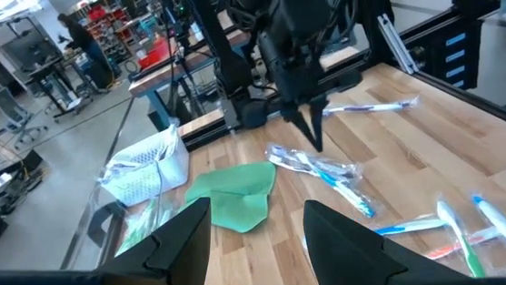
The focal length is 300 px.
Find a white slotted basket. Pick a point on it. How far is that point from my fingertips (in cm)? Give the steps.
Where the fingertips would meet: at (259, 217), depth ≈ 11.0 cm
White slotted basket: at (134, 187), depth ≈ 66.9 cm
Ahead = object depth − fingertip depth = 66.9 − 11.0 = 55.9 cm
Right of the fingertips ≈ -23.2 cm
Down from the fingertips ≈ 2.8 cm
Total distance = √(ahead² + right² + down²) = √(55.9² + (-23.2)² + 2.8²) = 60.6 cm
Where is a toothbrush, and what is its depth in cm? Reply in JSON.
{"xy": [445, 213], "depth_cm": 35.9}
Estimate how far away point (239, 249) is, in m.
0.480
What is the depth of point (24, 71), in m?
4.578
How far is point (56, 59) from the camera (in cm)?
463.5
